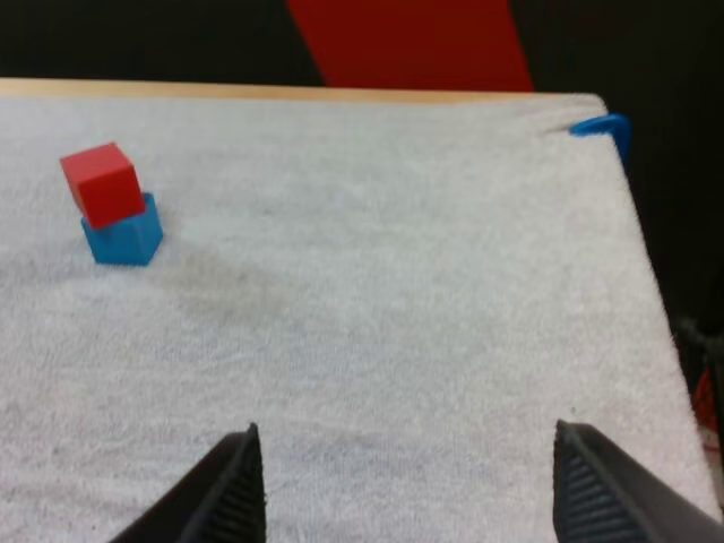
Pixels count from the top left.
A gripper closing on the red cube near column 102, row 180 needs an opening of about 4.4 cm.
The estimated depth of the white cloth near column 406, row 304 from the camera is 48.5 cm.
